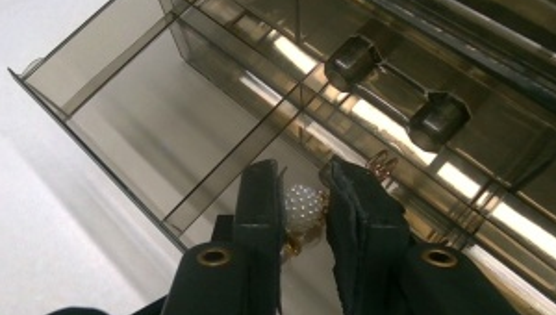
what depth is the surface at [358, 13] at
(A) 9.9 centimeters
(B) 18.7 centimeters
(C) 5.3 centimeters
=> (A) 9.9 centimeters
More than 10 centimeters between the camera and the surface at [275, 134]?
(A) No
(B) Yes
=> (B) Yes
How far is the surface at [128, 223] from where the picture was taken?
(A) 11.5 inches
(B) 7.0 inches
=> (B) 7.0 inches
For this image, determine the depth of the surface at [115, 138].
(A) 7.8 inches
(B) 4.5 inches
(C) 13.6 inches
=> (A) 7.8 inches
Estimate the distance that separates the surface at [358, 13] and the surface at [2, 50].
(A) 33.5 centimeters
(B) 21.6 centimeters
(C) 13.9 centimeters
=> (B) 21.6 centimeters
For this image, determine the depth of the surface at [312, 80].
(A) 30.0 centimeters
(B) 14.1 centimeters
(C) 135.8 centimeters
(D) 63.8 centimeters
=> (B) 14.1 centimeters
